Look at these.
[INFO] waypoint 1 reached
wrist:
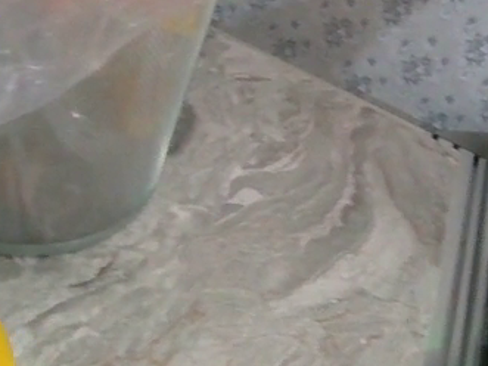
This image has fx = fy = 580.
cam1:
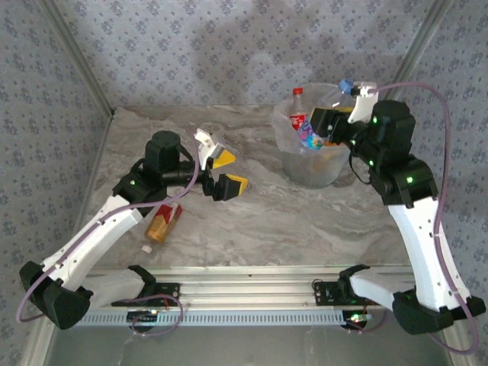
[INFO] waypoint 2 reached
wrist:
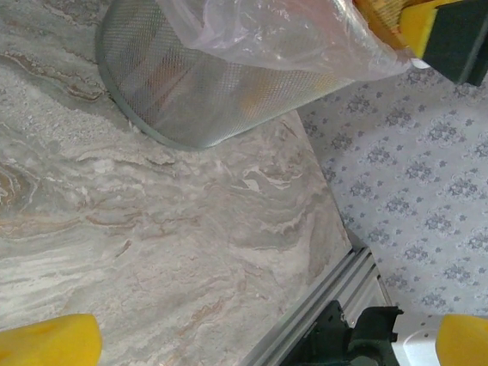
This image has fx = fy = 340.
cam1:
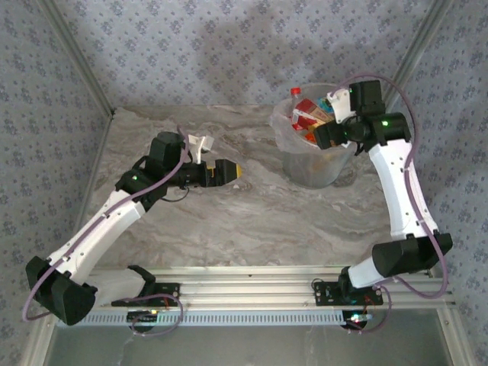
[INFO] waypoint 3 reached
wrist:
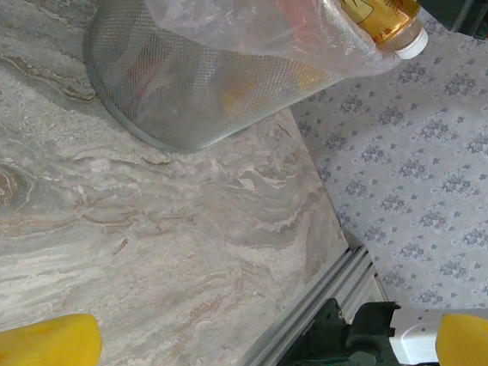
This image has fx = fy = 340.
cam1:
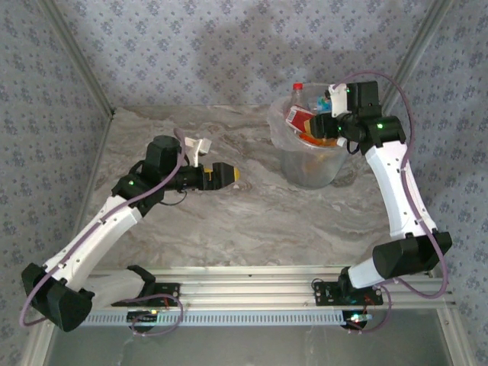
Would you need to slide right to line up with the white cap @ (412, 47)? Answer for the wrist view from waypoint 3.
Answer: yes
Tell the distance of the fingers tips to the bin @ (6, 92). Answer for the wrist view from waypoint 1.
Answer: 262 mm
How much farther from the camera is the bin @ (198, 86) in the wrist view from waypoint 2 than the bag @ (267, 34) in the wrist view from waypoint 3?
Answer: 75 mm
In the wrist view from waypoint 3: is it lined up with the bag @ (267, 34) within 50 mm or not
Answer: no
